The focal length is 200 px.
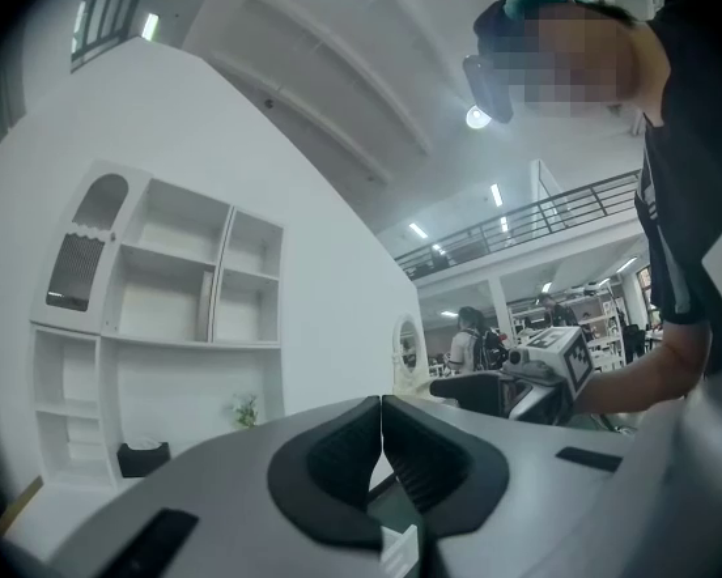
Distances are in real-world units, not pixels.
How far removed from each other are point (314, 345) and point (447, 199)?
200.68 inches

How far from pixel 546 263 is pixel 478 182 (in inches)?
101.71

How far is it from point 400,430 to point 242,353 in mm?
1068

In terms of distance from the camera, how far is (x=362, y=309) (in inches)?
68.85

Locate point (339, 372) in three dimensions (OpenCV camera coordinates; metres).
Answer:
(-0.157, 0.582, 1.312)

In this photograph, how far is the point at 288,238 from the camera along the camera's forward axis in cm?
134.4

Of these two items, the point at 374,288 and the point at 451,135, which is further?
the point at 451,135

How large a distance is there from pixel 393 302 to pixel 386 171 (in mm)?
4181

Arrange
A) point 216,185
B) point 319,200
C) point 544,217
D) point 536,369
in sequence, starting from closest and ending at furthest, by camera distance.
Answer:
point 536,369 < point 216,185 < point 319,200 < point 544,217

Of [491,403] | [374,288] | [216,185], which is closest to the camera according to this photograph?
[491,403]

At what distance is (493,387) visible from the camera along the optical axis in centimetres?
20.5

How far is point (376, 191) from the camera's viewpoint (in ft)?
17.282

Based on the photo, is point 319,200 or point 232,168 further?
point 319,200

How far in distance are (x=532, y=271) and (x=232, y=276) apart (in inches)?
190.85

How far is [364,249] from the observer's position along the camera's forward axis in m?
2.080

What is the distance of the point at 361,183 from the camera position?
17.080ft

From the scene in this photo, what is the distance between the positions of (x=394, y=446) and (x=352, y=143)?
18.303ft

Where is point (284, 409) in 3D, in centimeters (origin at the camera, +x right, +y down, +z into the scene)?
(-34.3, 52.3, 75.0)

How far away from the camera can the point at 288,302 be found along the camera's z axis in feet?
3.906

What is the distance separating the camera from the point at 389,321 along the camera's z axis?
2028 millimetres

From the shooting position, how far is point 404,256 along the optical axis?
214.97 inches

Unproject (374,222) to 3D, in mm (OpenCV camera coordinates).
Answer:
(379, -1896, 5515)

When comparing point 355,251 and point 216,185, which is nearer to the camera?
point 216,185
